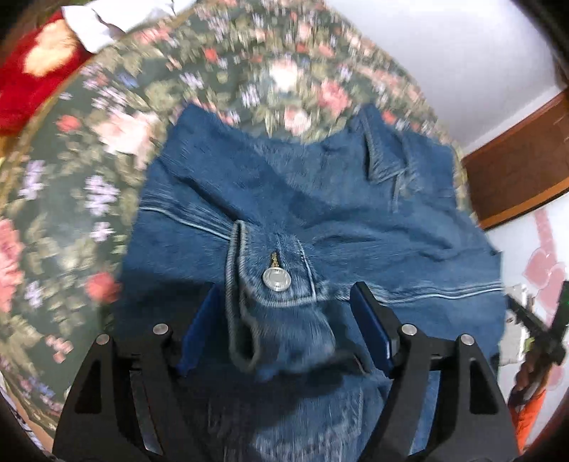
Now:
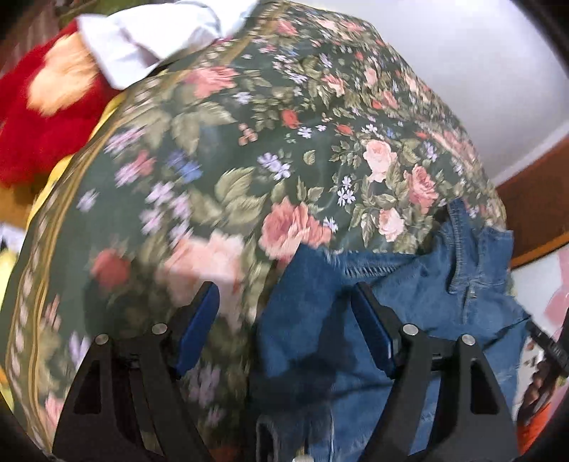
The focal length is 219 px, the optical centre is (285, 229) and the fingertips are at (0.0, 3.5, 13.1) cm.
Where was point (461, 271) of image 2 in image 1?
[378, 159]
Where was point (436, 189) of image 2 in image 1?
[350, 100]
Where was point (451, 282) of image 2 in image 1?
[369, 170]
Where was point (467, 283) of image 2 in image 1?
[391, 174]
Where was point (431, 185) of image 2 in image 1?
[343, 96]
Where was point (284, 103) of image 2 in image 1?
[207, 46]
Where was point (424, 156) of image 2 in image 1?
[336, 75]
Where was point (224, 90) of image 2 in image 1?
[162, 40]
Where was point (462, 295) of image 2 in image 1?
[389, 187]
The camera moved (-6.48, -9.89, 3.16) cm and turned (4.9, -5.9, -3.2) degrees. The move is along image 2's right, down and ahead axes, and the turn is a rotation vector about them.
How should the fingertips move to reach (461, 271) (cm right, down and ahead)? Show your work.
Same point in image 1: (378, 159)
Lens distortion: too large to triangulate
Depth ≈ 17.8 cm
Right of the camera ≈ 19.2 cm
Down from the camera ≈ 4.6 cm
Offset = (right, down, depth) − fingertips = (19.2, 4.6, 17.8) − (0.0, 3.5, 13.1) = (19.2, 1.1, 4.7) cm
Is that point where the fingertips would close? no
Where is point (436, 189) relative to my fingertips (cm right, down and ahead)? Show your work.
Same point in image 1: (350, 100)
Lens distortion: too large to triangulate
Depth ≈ 22.1 cm
Right of the camera ≈ 18.8 cm
Down from the camera ≈ -4.9 cm
Offset = (right, down, depth) − fingertips = (18.8, -4.9, 22.1) − (0.0, 3.5, 13.1) = (18.8, -8.4, 9.0) cm
Is that point where the fingertips would close? no
